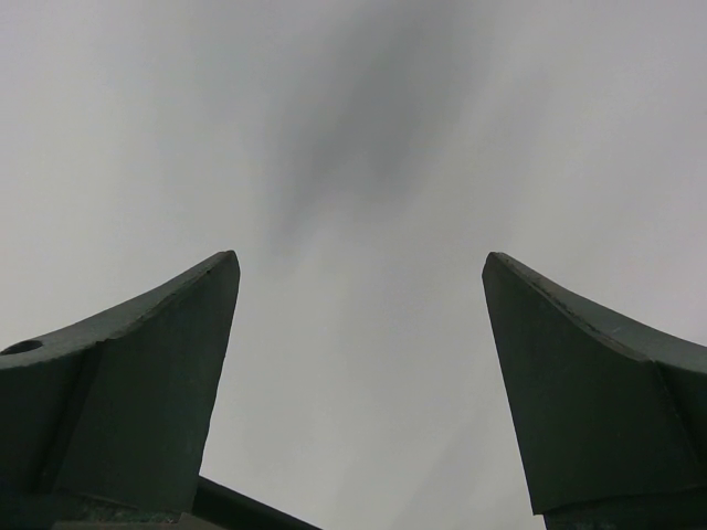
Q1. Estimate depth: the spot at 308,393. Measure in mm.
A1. 289 millimeters.

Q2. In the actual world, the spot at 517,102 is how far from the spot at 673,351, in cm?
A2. 23.3 centimeters.

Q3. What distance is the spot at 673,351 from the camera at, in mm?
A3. 72 millimeters.

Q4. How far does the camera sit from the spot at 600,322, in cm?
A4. 8.8 centimeters.

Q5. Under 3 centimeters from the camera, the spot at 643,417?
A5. Nope.

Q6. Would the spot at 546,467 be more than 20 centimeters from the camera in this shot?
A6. Nope.

